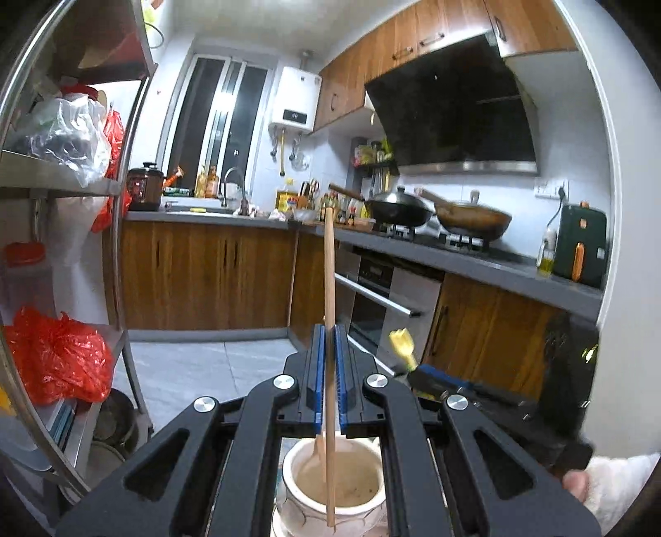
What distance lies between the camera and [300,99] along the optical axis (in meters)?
1.688

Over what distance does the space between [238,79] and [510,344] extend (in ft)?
8.236

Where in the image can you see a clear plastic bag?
(66, 131)

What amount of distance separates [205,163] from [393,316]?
6.024ft

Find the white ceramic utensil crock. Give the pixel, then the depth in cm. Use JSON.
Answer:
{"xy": [361, 483], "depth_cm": 16.3}

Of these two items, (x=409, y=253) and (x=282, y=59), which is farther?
(x=282, y=59)

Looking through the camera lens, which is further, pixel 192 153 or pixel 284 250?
pixel 192 153

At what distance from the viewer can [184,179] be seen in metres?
1.704

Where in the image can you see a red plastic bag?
[57, 359]

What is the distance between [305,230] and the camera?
1.382 m

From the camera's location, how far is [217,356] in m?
1.337

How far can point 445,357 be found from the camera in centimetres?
61.4

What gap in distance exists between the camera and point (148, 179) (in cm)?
115.7

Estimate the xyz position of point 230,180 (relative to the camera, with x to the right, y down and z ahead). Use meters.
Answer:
(-0.774, -0.724, 1.838)

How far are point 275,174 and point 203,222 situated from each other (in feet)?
2.861

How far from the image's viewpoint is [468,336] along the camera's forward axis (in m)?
0.556

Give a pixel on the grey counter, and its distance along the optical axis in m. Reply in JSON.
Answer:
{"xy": [515, 269], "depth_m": 0.457}

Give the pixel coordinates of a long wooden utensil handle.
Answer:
(330, 269)

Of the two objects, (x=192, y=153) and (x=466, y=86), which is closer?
(x=466, y=86)

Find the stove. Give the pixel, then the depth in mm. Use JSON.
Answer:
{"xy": [450, 238], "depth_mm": 921}

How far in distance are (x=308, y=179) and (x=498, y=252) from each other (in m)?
1.544

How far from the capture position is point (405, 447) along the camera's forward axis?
1.93 inches

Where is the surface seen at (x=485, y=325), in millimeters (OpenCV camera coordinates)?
(377, 129, 514)
